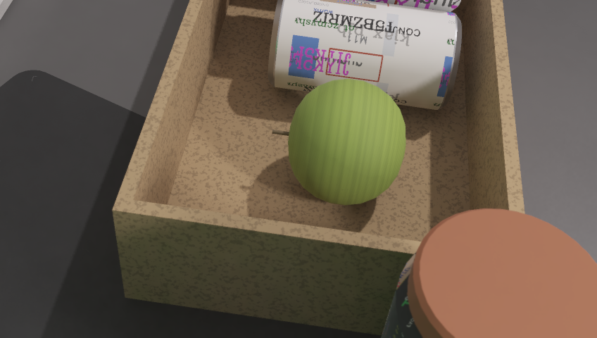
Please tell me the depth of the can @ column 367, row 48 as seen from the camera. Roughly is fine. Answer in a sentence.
It's 50 cm away.
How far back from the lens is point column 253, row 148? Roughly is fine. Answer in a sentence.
It's 51 cm away.
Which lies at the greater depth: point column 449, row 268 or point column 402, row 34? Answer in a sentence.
The farther one is point column 402, row 34.
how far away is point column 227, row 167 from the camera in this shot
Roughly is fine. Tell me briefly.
Around 49 cm.
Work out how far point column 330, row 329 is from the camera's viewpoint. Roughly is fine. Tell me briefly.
Close to 42 cm.
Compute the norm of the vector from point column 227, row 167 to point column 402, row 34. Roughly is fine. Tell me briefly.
Close to 14 cm.
